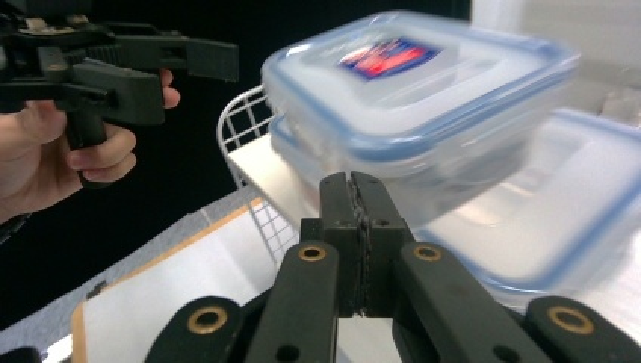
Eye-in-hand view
Estimate how far the point at [213, 306] lies from the point at [94, 236] in the physical scene.
approximately 131.1 cm
What's the distance between the point at [294, 15] and the point at [526, 105]?
approximately 117.1 cm
Is the camera closer to the point at [94, 236] than to the point at [526, 105]?
no
is the point at [109, 294] nearer to camera compared to the point at [294, 15]
yes
Depth to the point at [369, 282], please.
approximately 7.6 cm
depth of the point at [112, 266]
approximately 119.9 cm
What's the straight distance from the point at [369, 282] over to the point at [112, 266]?
approximately 139.4 cm
Find the depth of the point at [213, 306].
approximately 5.5 cm
